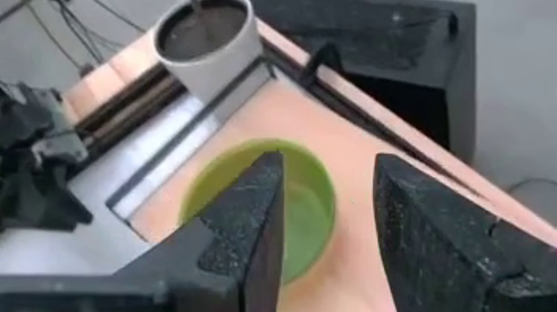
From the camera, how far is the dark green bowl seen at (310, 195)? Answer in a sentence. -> The camera sees the dark green bowl seen at (310, 195) at a depth of 39.3cm.
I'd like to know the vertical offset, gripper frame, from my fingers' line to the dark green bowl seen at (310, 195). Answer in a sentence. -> The end-effector-frame vertical offset from the gripper line to the dark green bowl seen at (310, 195) comes out to 16.1cm down.
